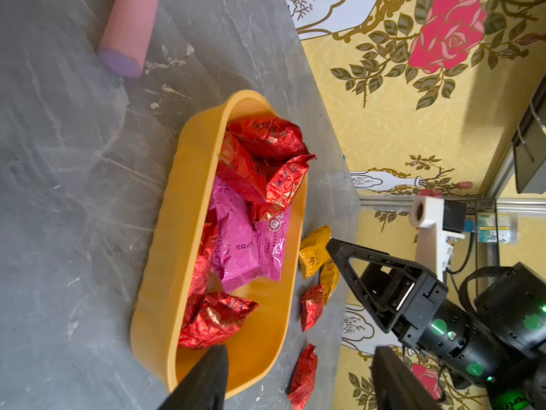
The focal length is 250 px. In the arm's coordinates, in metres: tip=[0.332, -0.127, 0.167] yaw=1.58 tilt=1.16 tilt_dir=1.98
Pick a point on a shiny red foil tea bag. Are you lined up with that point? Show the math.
Shiny red foil tea bag: at (223, 312)
Going straight down, the gripper lands at: (75, 288)
Gap right in the picture ≈ 0.092 m
Gap up in the picture ≈ -0.046 m
Picture right, in the arm's axes = (cos(yaw), sin(yaw)) = (cos(1.58), sin(1.58)) = (-0.009, 1.000)
Picture up, in the arm's axes = (-sin(yaw), cos(yaw)) = (-1.000, -0.009)
Move = gap right × picture right + gap up × picture up = 0.092 × (-0.009, 1.000) + (-0.046) × (-1.000, -0.009) = (0.045, 0.092) m
Target = tip + move = (0.332, -0.127) + (0.045, 0.092) = (0.377, -0.035) m
Length of the move = √(0.045² + 0.092²) = 0.102 m
Lined up (within 0.02 m)? 0.102 ≥ 0.02, so no
